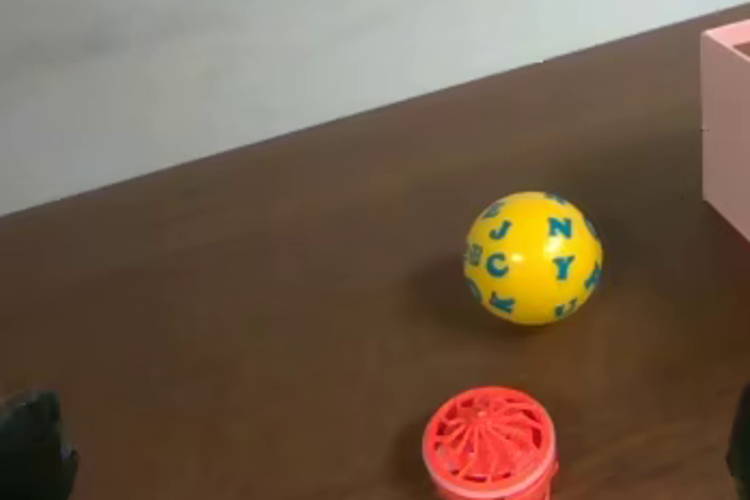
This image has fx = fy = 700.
Query: Going from the bottom of the image toward the top, which do you get to later: the yellow ball or the orange lattice toy?
Result: the yellow ball
Query: If you ran np.flipud on the photo, which side would the yellow ball appear on, right or left?
Result: right
Query: Sweeping a ruler's edge top-to-bottom across the picture, which object does it meet first, the yellow ball or the orange lattice toy?
Result: the yellow ball
